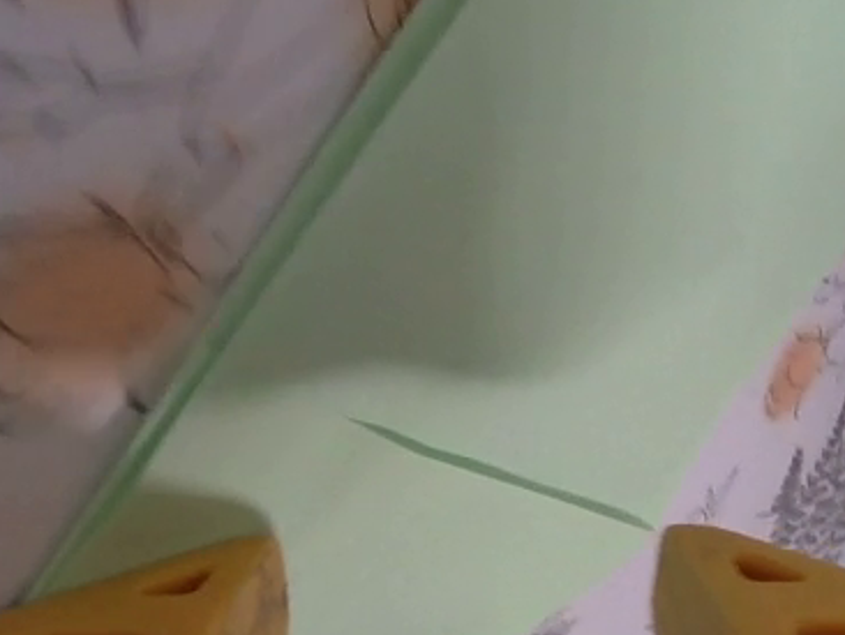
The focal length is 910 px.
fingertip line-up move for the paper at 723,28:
right 0.03 m, up 0.05 m
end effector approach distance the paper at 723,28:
0.05 m
